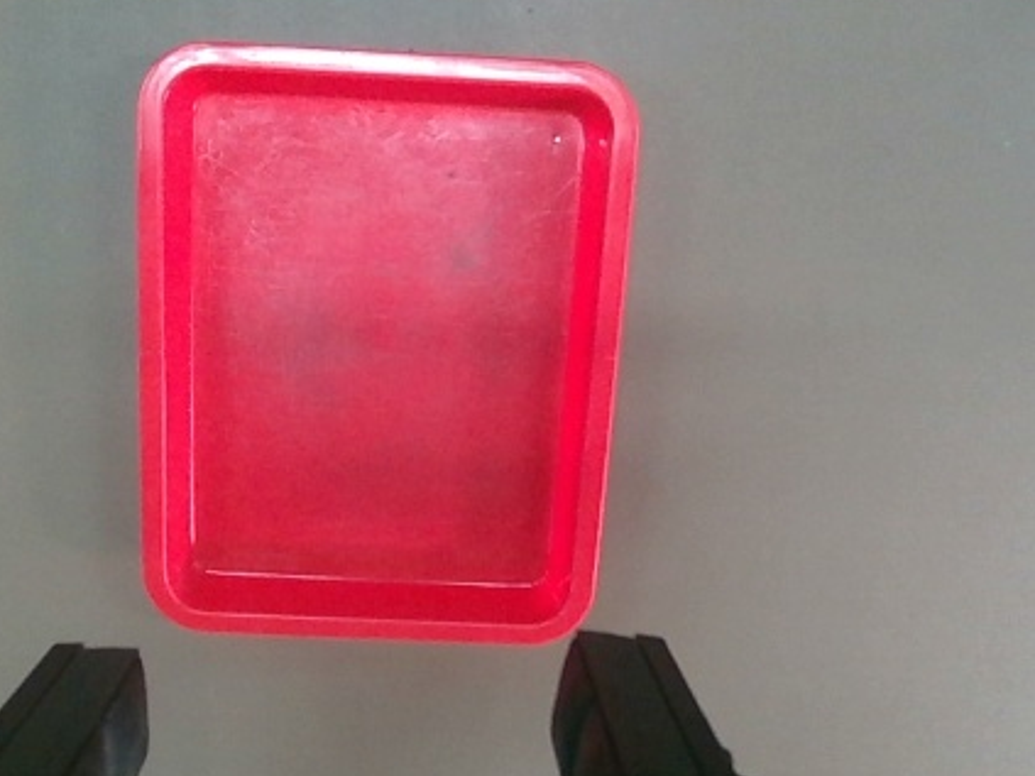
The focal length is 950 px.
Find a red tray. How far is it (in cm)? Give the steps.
Location: (382, 233)
Opposite edges: (364, 634), (391, 55)
Size in pixels = sqrt((391 - 364)^2 + (634 - 55)^2) = 580 px
Physical size: about 33.1 cm
Depth = focal length * physical size / size in pixels = 950 * 33.1 / 580 = 54.2 cm
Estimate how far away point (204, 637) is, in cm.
59.4
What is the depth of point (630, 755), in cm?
16.3
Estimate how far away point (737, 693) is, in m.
0.61
